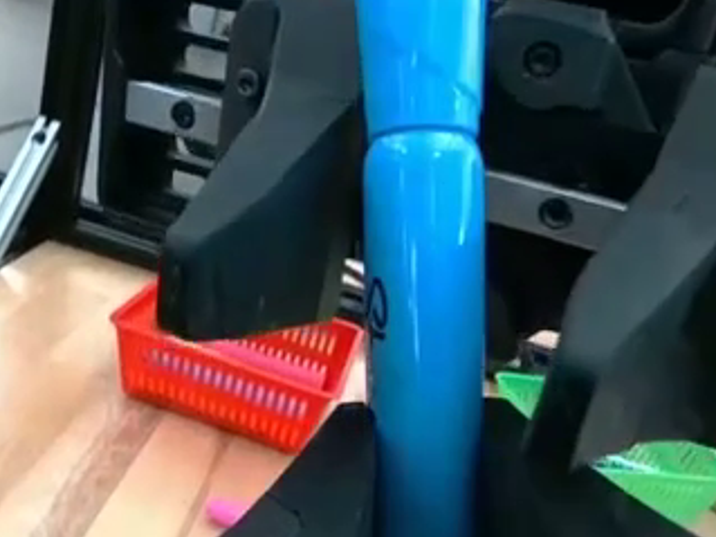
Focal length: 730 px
Let me know the depth of pixel (701, 513). Use millimeters.
544 millimetres
Is pixel (508, 468) nearer to the camera than pixel (14, 457), or the other way round?
Pixel (508, 468)
Say the depth of pixel (577, 259). Use millimeters.
151 millimetres
Check whether the distance from the camera to pixel (411, 106) is below 54 millimetres.
No
Need depth of pixel (450, 392) from the camera. Use millimeters.
94 millimetres
Pixel (629, 432) closer than 60 millimetres to the lens?
No
How distant is pixel (14, 457) from pixel (577, 259)? Use millimeters.
346 millimetres
